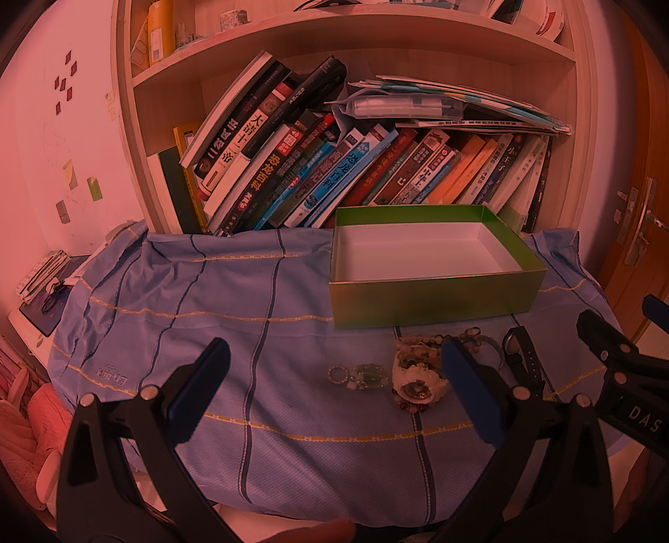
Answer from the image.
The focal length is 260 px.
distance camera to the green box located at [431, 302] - 11 inches
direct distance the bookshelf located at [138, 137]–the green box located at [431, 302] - 21 inches
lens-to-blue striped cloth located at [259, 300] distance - 14 inches
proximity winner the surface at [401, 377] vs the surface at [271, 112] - the surface at [401, 377]
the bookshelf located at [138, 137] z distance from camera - 13 inches
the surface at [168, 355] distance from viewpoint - 11 inches
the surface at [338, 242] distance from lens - 17 inches
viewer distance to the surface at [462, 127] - 12 inches
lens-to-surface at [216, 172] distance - 16 inches
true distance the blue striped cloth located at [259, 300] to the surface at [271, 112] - 12 inches
